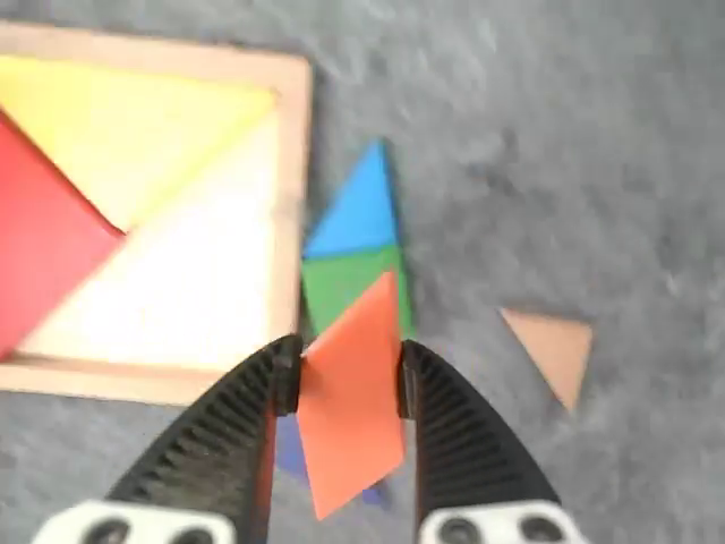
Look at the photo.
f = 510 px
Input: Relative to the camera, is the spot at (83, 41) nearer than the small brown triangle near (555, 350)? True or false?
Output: True.
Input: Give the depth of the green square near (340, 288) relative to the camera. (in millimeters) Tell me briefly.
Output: I'd estimate 175 millimeters.
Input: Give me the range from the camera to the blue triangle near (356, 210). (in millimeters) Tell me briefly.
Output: 170 millimeters, roughly.
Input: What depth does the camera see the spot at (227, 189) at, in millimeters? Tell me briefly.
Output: Estimated at 169 millimeters.
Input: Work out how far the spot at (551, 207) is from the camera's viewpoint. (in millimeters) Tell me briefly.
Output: 178 millimeters, roughly.
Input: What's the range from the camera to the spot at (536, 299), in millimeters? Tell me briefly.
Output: Estimated at 187 millimeters.
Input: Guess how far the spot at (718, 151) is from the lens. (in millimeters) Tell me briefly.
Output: I'd say 173 millimeters.
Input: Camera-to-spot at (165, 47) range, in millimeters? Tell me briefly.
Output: The depth is 156 millimeters.
